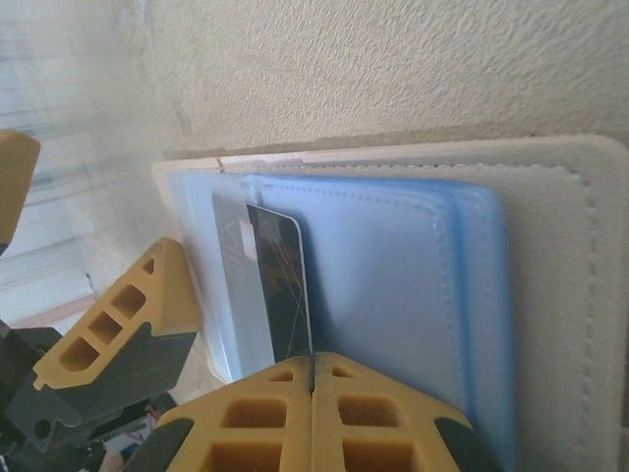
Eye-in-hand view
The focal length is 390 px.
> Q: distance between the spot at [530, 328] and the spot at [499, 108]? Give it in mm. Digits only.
34
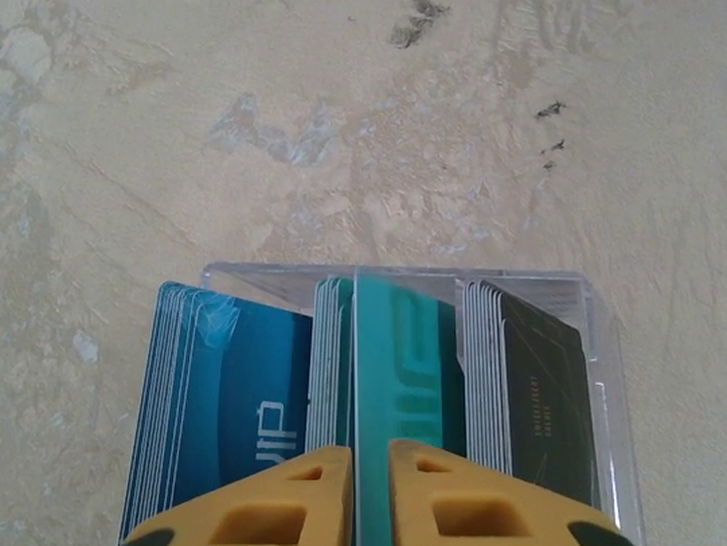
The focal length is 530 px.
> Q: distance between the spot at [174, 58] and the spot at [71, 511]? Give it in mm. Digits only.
203
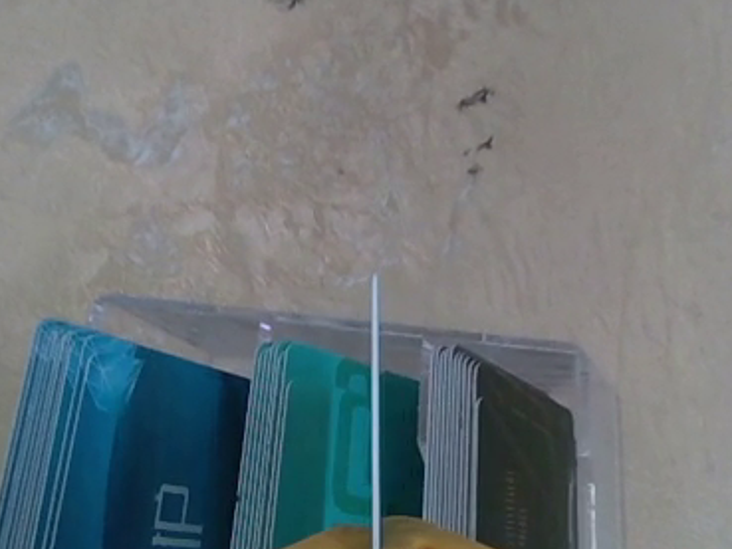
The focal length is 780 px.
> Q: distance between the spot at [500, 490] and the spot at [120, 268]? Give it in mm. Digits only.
129
